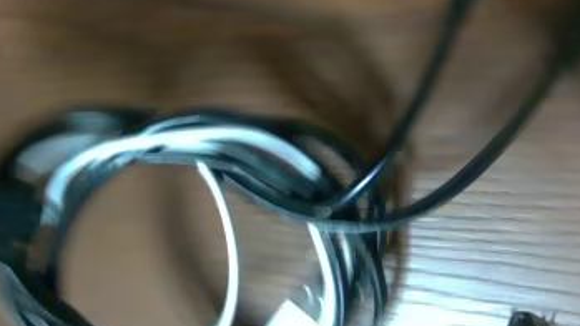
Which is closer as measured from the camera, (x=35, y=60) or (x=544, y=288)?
(x=544, y=288)

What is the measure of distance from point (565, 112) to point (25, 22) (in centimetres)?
23.5

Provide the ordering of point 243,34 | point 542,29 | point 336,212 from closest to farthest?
1. point 542,29
2. point 336,212
3. point 243,34

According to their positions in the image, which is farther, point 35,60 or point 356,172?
point 35,60

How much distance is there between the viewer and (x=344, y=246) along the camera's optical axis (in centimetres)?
18.0

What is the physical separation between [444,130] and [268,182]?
0.193 feet

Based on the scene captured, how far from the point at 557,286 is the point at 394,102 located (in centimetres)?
7.4

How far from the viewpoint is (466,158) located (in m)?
0.17

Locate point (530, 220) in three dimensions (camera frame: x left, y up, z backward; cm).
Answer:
(-7.1, -1.7, -16.1)

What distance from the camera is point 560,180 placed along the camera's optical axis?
157 millimetres

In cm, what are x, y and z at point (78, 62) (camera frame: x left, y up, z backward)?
(9.6, 4.5, -24.2)

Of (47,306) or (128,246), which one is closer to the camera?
(47,306)

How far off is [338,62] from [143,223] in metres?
0.11

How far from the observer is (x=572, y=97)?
0.15 metres

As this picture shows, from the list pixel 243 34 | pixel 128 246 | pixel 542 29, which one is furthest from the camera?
pixel 128 246

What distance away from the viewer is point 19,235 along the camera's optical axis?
6.66 inches

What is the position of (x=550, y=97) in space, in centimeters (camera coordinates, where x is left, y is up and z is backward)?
(-7.4, 1.9, -15.6)

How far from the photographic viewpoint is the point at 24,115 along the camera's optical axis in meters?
0.26

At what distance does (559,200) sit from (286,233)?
0.09 m

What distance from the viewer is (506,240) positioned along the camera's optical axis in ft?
0.54

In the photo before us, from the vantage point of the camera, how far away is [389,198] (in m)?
0.18

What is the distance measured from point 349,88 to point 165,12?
0.09 metres

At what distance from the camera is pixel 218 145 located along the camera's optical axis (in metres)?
0.18
